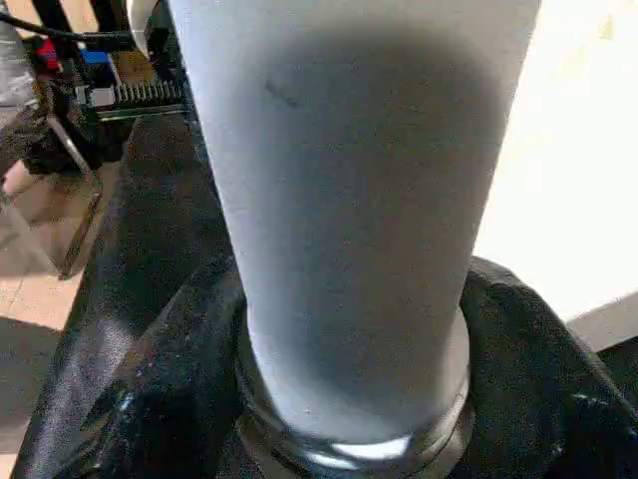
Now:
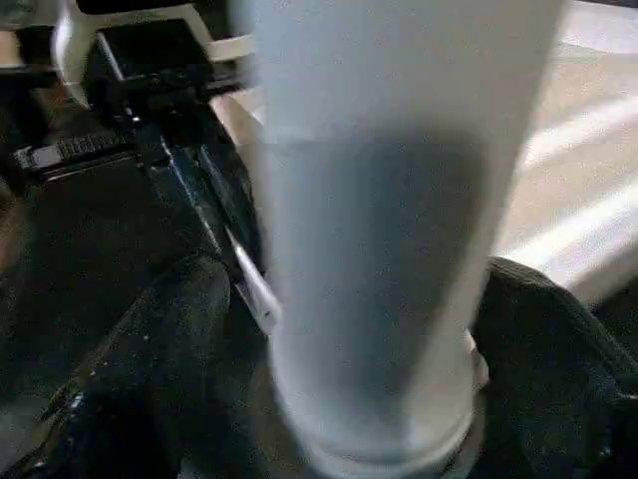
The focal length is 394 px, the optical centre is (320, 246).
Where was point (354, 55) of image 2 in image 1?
out of view
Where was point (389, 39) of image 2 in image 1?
out of view
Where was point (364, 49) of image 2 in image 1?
out of view
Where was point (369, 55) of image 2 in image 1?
out of view
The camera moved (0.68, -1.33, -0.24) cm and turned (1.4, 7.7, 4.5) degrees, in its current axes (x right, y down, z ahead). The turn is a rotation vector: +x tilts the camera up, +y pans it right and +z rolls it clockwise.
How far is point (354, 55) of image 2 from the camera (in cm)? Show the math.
In image 1: out of view, so can't triangulate
Depth by eye ≈ 4.7 cm
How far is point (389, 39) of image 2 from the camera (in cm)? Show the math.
In image 1: out of view, so can't triangulate
Depth by eye ≈ 4.6 cm
